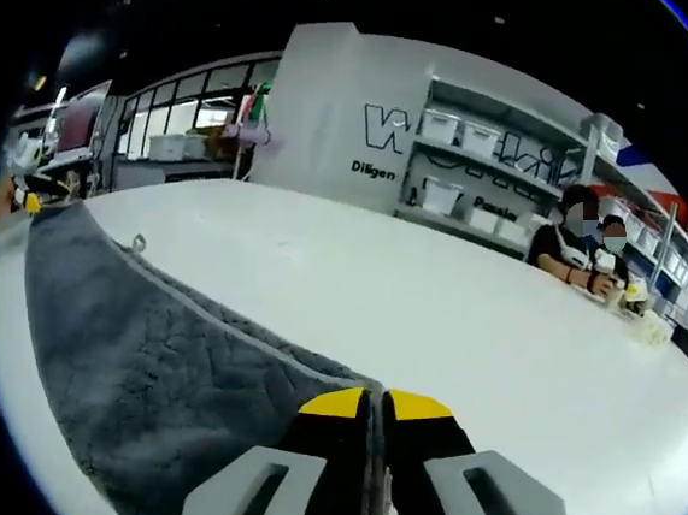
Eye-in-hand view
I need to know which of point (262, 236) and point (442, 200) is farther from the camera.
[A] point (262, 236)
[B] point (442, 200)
[B] point (442, 200)
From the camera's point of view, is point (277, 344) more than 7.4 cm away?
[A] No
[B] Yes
[B] Yes
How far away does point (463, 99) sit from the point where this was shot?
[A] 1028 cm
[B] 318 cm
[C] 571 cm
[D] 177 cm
[D] 177 cm
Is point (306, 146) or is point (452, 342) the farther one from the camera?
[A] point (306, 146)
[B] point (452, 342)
[A] point (306, 146)
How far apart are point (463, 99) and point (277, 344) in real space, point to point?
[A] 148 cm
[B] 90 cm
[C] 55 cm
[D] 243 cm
[D] 243 cm
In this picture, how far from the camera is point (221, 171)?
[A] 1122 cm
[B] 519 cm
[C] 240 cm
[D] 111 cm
[C] 240 cm
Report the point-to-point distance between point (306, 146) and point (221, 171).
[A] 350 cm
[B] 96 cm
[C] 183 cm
[B] 96 cm
